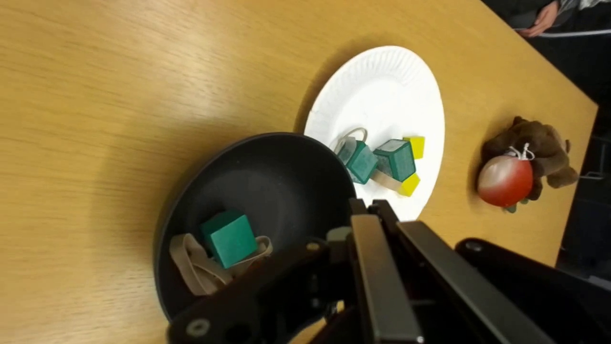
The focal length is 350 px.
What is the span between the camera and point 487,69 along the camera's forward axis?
51.2 cm

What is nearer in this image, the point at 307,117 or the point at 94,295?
the point at 94,295

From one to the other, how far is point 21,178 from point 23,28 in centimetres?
8.6

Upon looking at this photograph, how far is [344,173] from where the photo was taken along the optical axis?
288mm

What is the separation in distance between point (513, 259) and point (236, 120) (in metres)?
0.22

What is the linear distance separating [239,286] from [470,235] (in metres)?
0.57

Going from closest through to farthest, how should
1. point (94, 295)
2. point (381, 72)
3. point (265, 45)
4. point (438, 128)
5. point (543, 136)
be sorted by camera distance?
point (94, 295) < point (265, 45) < point (381, 72) < point (438, 128) < point (543, 136)

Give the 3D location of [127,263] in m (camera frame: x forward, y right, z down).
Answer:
(0.256, -0.131, 0.065)

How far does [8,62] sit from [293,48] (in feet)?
0.64

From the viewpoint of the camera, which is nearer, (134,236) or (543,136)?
(134,236)

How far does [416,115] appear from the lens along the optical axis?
41.8 centimetres

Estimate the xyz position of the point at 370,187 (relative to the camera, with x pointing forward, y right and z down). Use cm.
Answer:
(39.5, 7.1, 1.5)

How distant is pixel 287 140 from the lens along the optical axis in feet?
0.85

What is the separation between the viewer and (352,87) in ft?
1.12

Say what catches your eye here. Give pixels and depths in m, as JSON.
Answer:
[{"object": "bowl", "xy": [286, 191], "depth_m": 0.318}, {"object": "blue-green block", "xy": [234, 241], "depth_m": 0.257}]

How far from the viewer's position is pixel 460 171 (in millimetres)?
521

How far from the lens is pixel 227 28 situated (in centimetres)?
26.7

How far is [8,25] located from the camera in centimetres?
19.3
